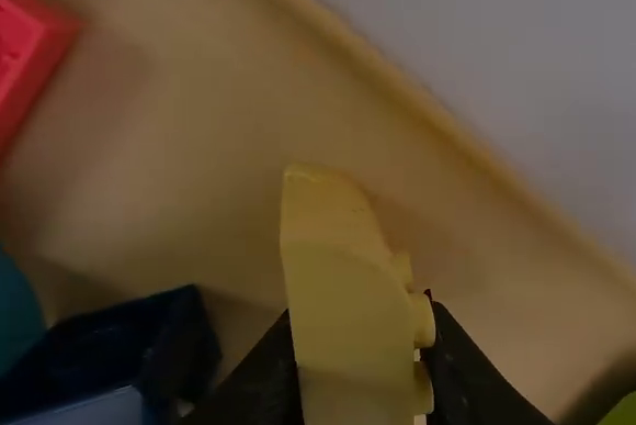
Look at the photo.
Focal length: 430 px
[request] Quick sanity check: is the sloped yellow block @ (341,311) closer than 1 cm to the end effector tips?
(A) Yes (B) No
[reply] (B) No
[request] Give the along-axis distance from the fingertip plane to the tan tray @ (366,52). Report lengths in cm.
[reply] 0.9 cm
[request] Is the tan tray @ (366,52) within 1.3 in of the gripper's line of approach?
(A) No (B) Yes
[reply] (A) No
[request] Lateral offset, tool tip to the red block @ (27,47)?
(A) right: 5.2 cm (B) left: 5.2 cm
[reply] (B) left: 5.2 cm
